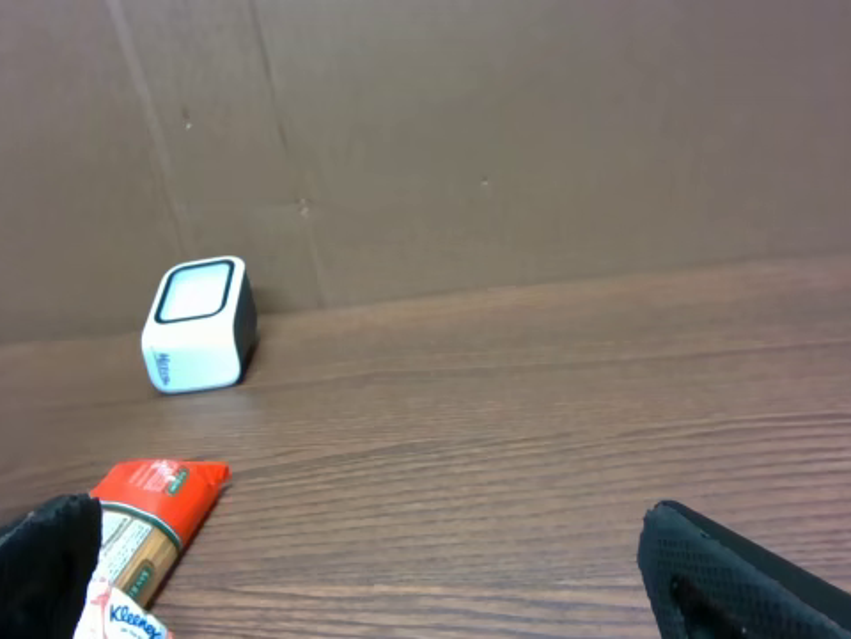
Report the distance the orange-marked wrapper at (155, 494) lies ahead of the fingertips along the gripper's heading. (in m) 0.206
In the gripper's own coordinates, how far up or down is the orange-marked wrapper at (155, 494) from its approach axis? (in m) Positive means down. 0.177
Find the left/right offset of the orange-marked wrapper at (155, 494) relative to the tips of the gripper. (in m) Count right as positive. -0.135
